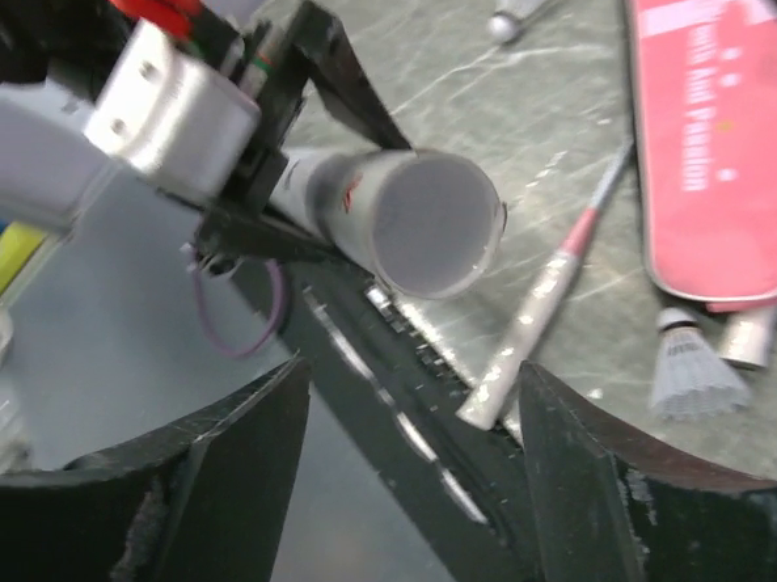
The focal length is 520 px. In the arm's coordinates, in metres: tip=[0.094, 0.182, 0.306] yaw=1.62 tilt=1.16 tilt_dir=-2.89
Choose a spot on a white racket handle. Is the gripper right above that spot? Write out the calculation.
White racket handle: at (481, 408)
Going straight down, the gripper lands at: (585, 413)
Offset right in the picture ≈ -0.079 m
Offset up in the picture ≈ 0.004 m
Picture right, in the arm's axes = (cos(yaw), sin(yaw)) = (cos(1.62), sin(1.62)) = (-0.049, 0.999)
Picture up, in the arm's axes = (-sin(yaw), cos(yaw)) = (-0.999, -0.049)
Move = offset right × picture right + offset up × picture up = -0.079 × (-0.049, 0.999) + 0.004 × (-0.999, -0.049) = (0.000, -0.079) m
New position = tip + move = (0.094, 0.182) + (0.000, -0.079) = (0.094, 0.103) m
Length of the move = √(0.000² + (-0.079)²) = 0.079 m
Lined up (within 0.02 m)? 0.079 ≥ 0.02, so no
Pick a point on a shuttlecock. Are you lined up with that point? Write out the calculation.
Shuttlecock: at (695, 386)
Going straight down, the gripper lands at: (585, 413)
Offset right in the picture ≈ 0.080 m
Offset up in the picture ≈ 0.014 m
Picture right, in the arm's axes = (cos(yaw), sin(yaw)) = (cos(1.62), sin(1.62)) = (-0.049, 0.999)
Picture up, in the arm's axes = (-sin(yaw), cos(yaw)) = (-0.999, -0.049)
Move = offset right × picture right + offset up × picture up = 0.080 × (-0.049, 0.999) + 0.014 × (-0.999, -0.049) = (-0.018, 0.079) m
New position = tip + move = (0.094, 0.182) + (-0.018, 0.079) = (0.076, 0.261) m
Length of the move = √((-0.018)² + 0.079²) = 0.081 m
Lined up (within 0.02 m)? 0.081 ≥ 0.02, so no
